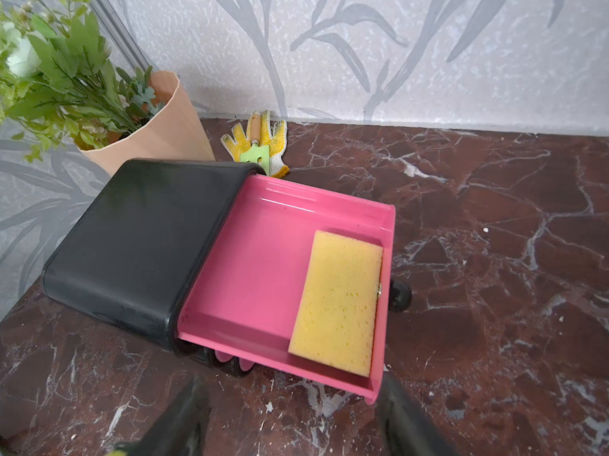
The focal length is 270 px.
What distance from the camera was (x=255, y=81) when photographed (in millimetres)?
618

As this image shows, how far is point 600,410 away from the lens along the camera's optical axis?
26.0 centimetres

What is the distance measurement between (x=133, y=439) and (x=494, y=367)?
0.444m

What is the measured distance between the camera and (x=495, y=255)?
1.166 feet

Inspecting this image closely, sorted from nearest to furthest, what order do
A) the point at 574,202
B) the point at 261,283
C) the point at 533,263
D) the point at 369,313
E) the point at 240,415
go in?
the point at 369,313
the point at 261,283
the point at 240,415
the point at 533,263
the point at 574,202

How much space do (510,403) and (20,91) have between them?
0.638 meters

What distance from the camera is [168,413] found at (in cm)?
7.2

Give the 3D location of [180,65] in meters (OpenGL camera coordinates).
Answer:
(-0.315, 0.381, -0.668)

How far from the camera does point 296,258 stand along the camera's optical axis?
28.8 centimetres

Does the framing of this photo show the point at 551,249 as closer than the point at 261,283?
No

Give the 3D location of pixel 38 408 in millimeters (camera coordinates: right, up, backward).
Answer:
(-409, -260, -384)

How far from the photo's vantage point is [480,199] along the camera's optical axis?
0.402 metres

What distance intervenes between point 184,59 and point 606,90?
78.4 centimetres

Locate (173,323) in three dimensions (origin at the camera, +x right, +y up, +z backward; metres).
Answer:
(-0.105, -0.072, -0.208)

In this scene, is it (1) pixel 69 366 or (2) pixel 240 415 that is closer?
(2) pixel 240 415

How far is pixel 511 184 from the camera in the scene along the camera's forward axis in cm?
40.3

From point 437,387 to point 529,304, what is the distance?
0.459 ft

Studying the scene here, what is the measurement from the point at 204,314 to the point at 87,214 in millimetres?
187

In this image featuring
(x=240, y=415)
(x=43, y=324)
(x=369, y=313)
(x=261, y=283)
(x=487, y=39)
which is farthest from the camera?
(x=43, y=324)

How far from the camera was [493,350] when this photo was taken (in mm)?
302

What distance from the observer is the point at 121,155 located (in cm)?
39.3

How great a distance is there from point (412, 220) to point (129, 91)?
0.529 meters

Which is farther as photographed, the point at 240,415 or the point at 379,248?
the point at 240,415
